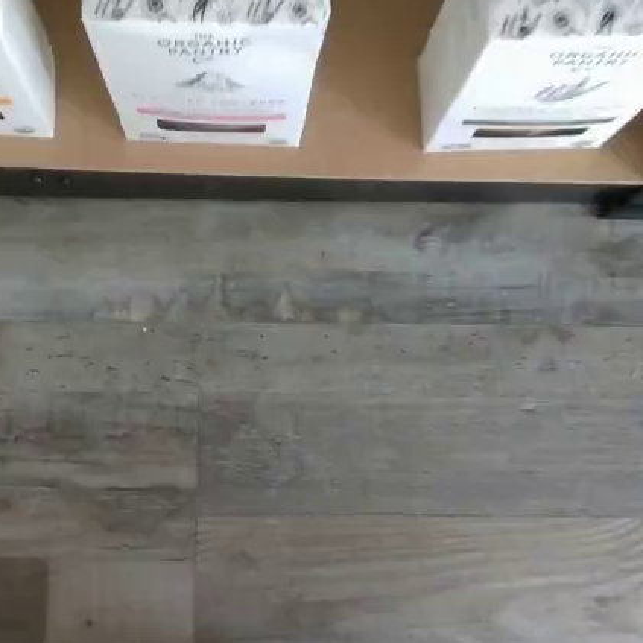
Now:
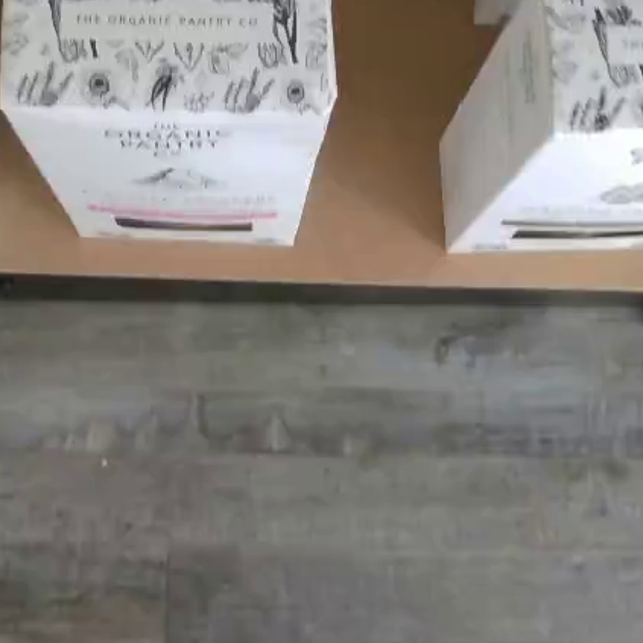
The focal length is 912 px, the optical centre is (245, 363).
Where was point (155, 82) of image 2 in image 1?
[196, 2]
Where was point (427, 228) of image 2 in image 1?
[407, 133]
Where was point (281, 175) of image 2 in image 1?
[289, 79]
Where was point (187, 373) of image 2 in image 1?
[212, 257]
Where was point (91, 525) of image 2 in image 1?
[135, 378]
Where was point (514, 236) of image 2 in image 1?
[474, 135]
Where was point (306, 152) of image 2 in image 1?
[307, 59]
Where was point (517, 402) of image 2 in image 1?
[483, 280]
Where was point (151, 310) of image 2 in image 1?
[181, 205]
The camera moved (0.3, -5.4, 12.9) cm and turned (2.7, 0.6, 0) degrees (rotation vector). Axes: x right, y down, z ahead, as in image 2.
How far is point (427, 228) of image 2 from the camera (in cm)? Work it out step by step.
In image 1: (407, 133)
Lens distortion: small
Corrected for the turn = (407, 133) rotated by (-2.7, -0.6, 0) degrees = (395, 179)
Shift in y = 179 - 228 = -49 px
Pixels from centre = 179 - 363 = -184 px
Depth = (focal length * move down - pixels from centre * move ahead) / shift = (912 * (-5.4) - (-184) * 12.9) / (-49) = (-4924.8 - (-2373.6)) / (-49) = -2551.2 / (-49) = 52.1 cm
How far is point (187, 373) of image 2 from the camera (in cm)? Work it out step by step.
In image 1: (212, 257)
Lens distortion: small
Corrected for the turn = (212, 257) rotated by (-2.7, -0.6, 0) degrees = (203, 300)
Shift in y = 300 - 373 = -73 px
Pixels from centre = 300 - 363 = -63 px
Depth = (focal length * move down - pixels from centre * move ahead) / shift = (912 * (-5.4) - (-63) * 12.9) / (-73) = (-4924.8 - (-812.7)) / (-73) = -4112.1 / (-73) = 56.3 cm
